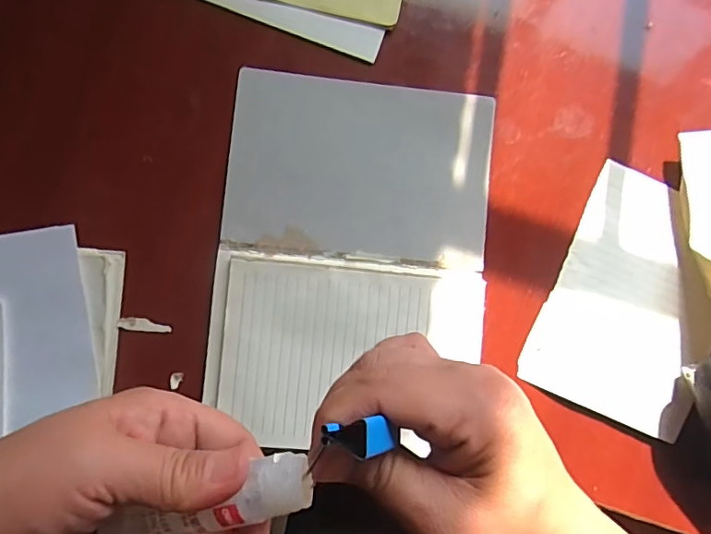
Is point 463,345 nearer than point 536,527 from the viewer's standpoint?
No

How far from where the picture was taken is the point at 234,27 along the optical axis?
1.417 ft

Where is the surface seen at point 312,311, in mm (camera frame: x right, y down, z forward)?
(-33, 34, 415)

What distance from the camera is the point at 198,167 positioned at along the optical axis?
426mm

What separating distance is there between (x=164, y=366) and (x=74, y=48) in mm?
259

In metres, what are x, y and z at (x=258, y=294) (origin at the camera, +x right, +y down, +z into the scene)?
(-0.074, 0.021, 0.412)

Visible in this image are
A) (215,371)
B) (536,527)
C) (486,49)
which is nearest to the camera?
(536,527)

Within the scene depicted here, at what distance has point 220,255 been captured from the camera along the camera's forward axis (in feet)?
1.368

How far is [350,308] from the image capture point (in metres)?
0.418

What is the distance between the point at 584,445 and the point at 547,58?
322 millimetres

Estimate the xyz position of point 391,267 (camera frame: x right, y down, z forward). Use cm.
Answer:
(2.8, 0.0, 42.9)

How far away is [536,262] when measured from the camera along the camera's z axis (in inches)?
17.60

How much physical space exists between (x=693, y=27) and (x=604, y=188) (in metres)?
0.169

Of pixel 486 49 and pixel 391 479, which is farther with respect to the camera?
pixel 486 49

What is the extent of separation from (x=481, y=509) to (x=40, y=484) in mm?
147

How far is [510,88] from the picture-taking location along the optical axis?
453mm

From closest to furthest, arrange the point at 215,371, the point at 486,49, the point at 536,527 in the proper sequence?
the point at 536,527 < the point at 215,371 < the point at 486,49

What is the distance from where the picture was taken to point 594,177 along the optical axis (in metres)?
0.456

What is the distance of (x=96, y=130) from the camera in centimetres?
42.4

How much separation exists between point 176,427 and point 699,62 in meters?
0.513

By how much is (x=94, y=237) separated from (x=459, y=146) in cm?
29.7

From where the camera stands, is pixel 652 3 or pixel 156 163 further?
pixel 652 3

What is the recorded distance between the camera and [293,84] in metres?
0.433
